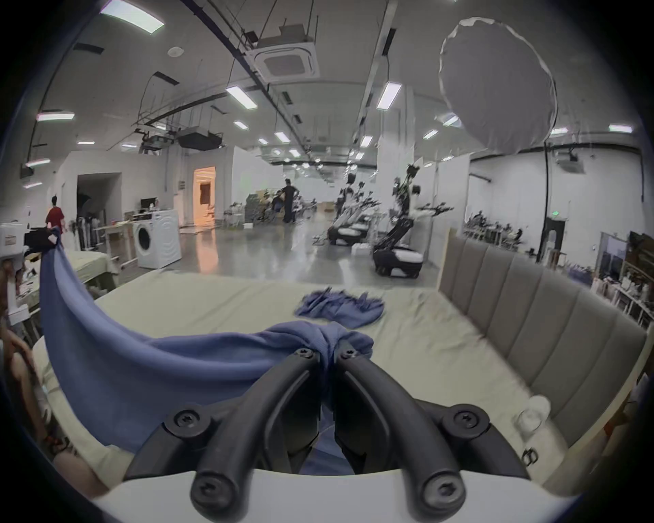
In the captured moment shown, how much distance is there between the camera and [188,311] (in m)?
0.666

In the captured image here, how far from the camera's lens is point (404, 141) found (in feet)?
16.881

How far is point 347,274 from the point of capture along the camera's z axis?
8.579 ft

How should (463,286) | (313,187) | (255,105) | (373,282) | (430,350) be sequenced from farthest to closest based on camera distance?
(313,187), (255,105), (373,282), (463,286), (430,350)

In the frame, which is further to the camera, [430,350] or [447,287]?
[447,287]

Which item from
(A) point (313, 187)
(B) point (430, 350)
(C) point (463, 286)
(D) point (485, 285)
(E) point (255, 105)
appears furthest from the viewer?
(A) point (313, 187)

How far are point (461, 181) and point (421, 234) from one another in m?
1.575

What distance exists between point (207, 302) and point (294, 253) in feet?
9.000

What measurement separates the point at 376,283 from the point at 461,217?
4.895 feet

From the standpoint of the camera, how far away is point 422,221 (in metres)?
3.514

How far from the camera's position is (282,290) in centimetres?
96.1

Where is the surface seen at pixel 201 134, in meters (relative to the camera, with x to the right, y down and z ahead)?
(-4.263, -4.312, 4.723)

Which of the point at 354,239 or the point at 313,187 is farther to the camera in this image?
the point at 313,187

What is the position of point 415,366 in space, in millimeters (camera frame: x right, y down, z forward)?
(269, 317, 495)

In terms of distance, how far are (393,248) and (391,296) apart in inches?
70.49

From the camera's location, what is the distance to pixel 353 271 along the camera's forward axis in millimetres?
2740

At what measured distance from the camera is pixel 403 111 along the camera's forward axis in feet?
15.702

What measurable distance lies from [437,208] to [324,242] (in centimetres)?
264.2

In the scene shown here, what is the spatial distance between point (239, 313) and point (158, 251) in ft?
8.394

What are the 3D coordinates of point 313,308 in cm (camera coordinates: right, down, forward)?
(-5.4, 18.9, 76.6)

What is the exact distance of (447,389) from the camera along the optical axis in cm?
39.4

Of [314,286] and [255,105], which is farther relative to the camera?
[255,105]

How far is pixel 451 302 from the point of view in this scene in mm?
883
